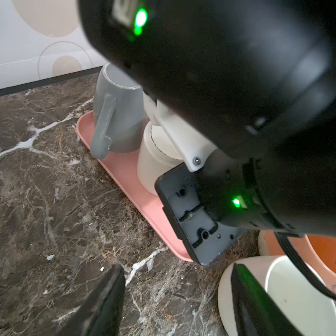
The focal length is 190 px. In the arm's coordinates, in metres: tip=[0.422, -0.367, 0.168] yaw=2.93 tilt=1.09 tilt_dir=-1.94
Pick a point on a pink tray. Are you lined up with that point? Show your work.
Pink tray: pixel (115, 175)
Where the gripper would land if it went straight down: (138, 294)
Offset right in the image ≈ -0.050 m
Offset up in the image ≈ 0.138 m
Image right, in the arm's axes = (cos(yaw), sin(yaw)) = (cos(2.93), sin(2.93)) = (-0.978, 0.210)
Image up, in the arm's axes = (-sin(yaw), cos(yaw)) = (-0.210, -0.978)
Move = offset right × image right + offset up × image up = -0.050 × (-0.978, 0.210) + 0.138 × (-0.210, -0.978) = (0.020, -0.145) m
Target = tip + move = (0.422, -0.367) + (0.020, -0.145) = (0.442, -0.512) m
Length of the move = √(0.020² + (-0.145)²) = 0.146 m
Lined up (within 0.02 m)? 0.146 ≥ 0.02, so no
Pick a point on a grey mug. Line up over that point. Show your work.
Grey mug: pixel (118, 116)
Where the gripper would land if it went straight down: (138, 294)
Offset right in the image ≈ -0.054 m
Offset up in the image ≈ 0.177 m
Image right, in the arm's axes = (cos(yaw), sin(yaw)) = (cos(2.93), sin(2.93)) = (-0.978, 0.210)
Image up, in the arm's axes = (-sin(yaw), cos(yaw)) = (-0.210, -0.978)
Move = offset right × image right + offset up × image up = -0.054 × (-0.978, 0.210) + 0.177 × (-0.210, -0.978) = (0.016, -0.184) m
Target = tip + move = (0.422, -0.367) + (0.016, -0.184) = (0.438, -0.551) m
Length of the move = √(0.016² + (-0.184)²) = 0.185 m
Already lined up (within 0.02 m)? 0.185 ≥ 0.02, so no
